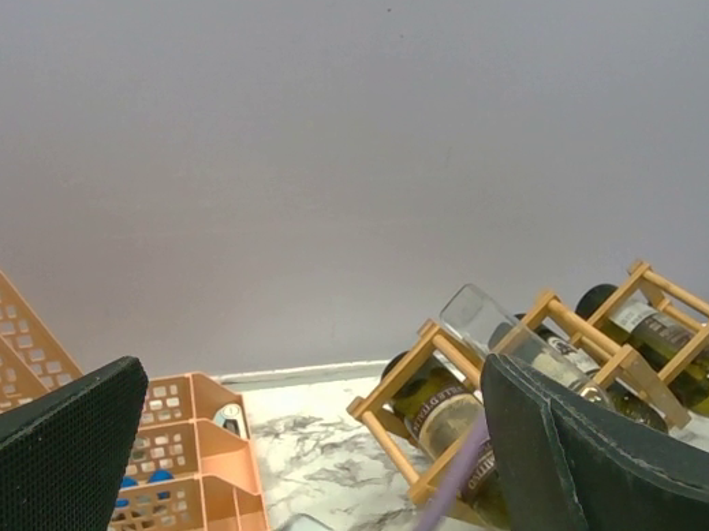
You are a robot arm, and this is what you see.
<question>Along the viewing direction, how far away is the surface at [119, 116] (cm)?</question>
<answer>Roughly 64.0 centimeters</answer>
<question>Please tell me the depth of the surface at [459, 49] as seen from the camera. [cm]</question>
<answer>Roughly 68.9 centimeters</answer>
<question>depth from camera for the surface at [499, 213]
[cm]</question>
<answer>Roughly 81.8 centimeters</answer>
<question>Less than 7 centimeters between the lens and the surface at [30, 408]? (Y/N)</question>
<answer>N</answer>
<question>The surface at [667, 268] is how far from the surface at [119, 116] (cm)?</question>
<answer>Roughly 82.9 centimeters</answer>
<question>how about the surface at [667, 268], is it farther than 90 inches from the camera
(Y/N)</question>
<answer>N</answer>
